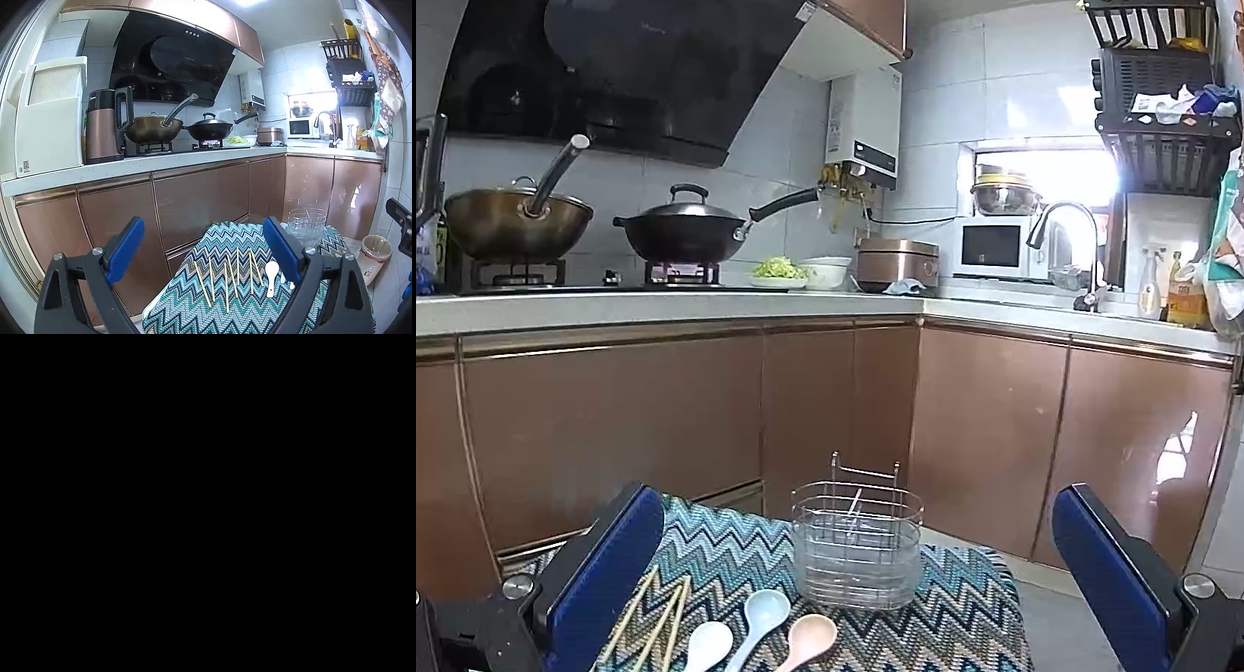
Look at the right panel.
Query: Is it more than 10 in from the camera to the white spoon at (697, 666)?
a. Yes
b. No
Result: a
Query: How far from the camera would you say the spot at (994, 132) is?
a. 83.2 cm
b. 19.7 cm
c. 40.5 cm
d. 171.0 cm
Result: d
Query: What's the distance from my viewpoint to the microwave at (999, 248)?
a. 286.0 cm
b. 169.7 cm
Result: b
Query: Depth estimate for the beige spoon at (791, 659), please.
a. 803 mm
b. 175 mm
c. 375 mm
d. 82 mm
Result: c
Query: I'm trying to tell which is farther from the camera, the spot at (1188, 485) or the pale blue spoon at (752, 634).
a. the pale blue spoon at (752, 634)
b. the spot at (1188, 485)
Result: b
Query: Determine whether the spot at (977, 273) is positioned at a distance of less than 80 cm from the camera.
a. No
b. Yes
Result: a
